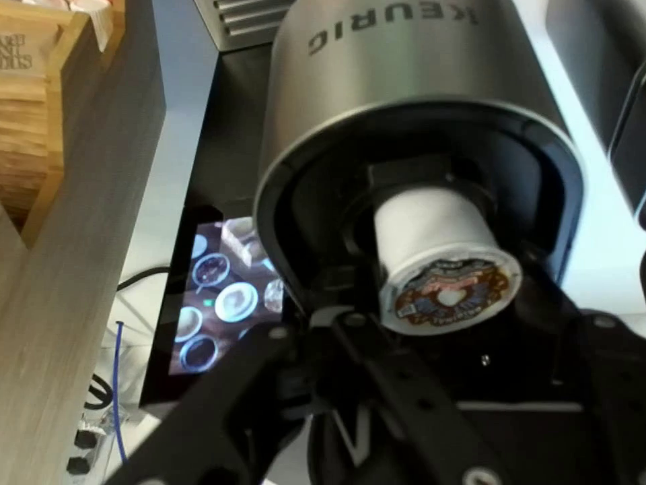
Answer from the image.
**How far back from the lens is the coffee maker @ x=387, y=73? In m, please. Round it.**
approx. 0.14 metres

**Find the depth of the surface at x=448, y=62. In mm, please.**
approx. 143 millimetres

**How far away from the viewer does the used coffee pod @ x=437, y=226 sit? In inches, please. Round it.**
approx. 6 inches

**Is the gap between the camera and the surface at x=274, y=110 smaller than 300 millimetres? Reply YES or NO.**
YES

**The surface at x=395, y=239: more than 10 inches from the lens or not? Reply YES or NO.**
NO

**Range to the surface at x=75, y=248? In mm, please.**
approx. 292 millimetres

